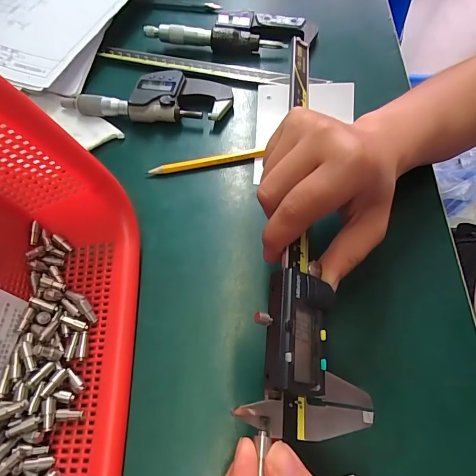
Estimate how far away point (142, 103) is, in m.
0.31
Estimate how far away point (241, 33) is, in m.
0.35
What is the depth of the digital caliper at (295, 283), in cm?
20.9
